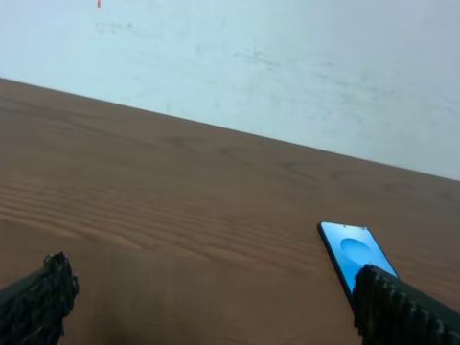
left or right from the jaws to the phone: Right.
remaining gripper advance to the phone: 23.2 centimetres.
